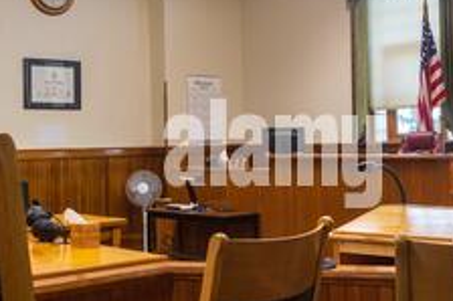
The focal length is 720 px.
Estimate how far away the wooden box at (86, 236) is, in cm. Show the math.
Edges: (68, 234), (101, 234)
Actual span ≈ 11.3 cm
Span in pixels = 101 − 68 = 33 px
Distance = focal length × actual span ÷ span in pixels = 720 × 11.3 ÷ 33 = 246.5 cm
